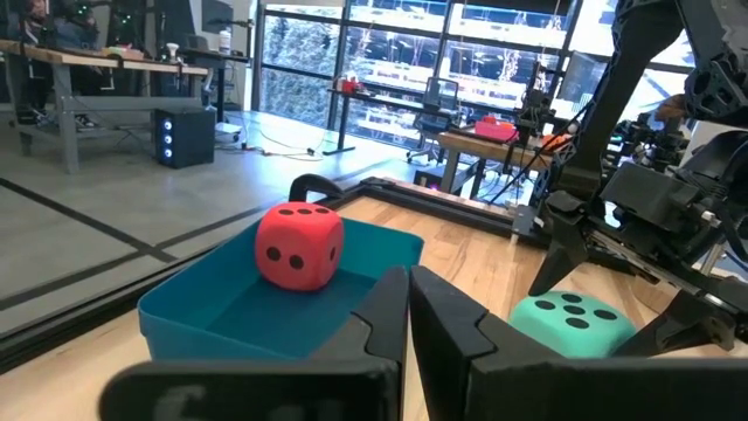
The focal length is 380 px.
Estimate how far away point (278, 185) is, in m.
3.404
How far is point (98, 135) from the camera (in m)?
3.258
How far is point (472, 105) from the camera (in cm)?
422.3
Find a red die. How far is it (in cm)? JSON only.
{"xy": [299, 232], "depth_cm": 39.6}
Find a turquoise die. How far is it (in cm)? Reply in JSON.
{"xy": [565, 319], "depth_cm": 30.1}
